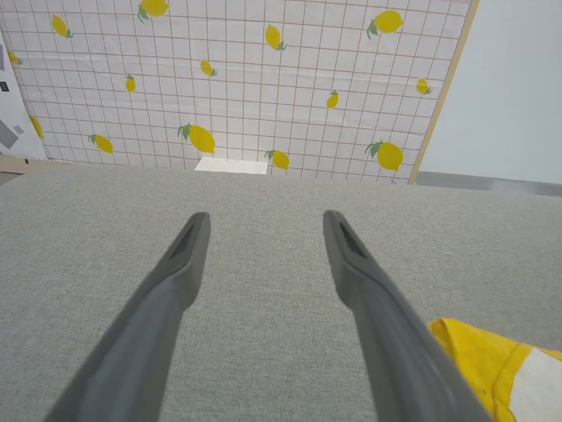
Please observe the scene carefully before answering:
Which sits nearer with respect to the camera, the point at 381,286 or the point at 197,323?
the point at 381,286

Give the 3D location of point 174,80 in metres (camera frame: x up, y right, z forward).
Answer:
(0.376, -0.305, 0.778)

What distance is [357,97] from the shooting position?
2.632 feet

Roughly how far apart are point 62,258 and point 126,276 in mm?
68

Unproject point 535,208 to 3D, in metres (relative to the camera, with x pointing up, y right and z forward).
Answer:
(0.004, 0.342, 0.401)

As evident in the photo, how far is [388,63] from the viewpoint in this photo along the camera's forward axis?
750 mm

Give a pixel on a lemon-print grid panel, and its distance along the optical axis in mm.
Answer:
[233,77], 772 mm

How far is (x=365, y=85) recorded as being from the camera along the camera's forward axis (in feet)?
2.573

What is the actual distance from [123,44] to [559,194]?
161.7 cm

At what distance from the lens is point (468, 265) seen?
27.8 centimetres

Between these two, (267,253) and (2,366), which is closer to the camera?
(2,366)

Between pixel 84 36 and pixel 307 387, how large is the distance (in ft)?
3.181

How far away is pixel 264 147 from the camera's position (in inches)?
35.18

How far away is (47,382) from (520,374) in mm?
292

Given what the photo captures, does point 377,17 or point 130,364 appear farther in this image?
point 377,17

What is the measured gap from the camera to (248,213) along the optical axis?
1.040 feet

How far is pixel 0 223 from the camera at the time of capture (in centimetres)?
27.2

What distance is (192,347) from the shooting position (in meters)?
0.189
